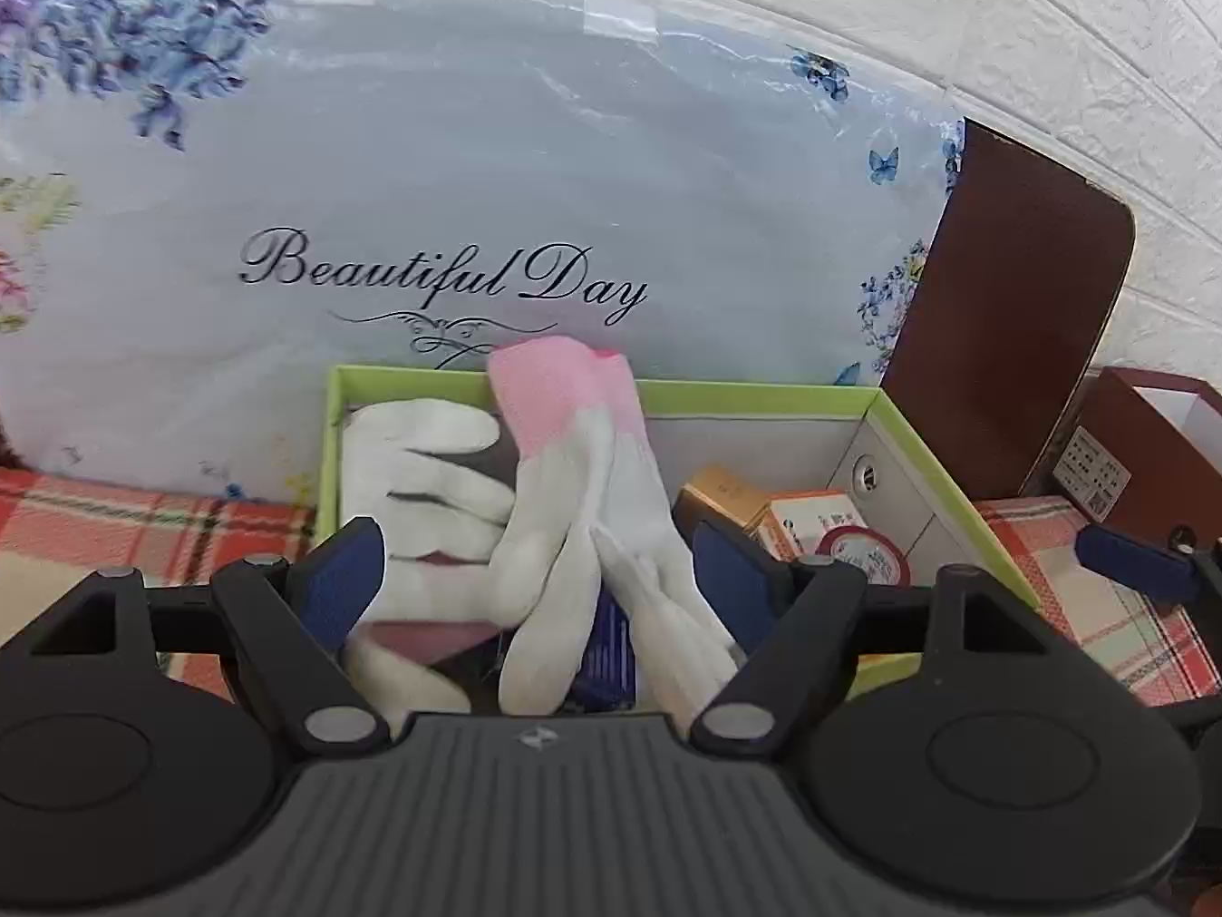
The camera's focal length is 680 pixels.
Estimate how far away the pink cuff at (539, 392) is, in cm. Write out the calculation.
Physical size ≈ 4.1 cm
Endpoints: (500, 408), (596, 371)
Apparent size = √((596 - 500)² + (408 - 371)²) = 103 px
Distance from the camera = focal length · physical size / apparent size = 680 · 4.1 / 103 = 27.1 cm
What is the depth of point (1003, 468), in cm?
40.7
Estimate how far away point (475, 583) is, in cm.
21.4
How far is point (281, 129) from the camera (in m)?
0.232
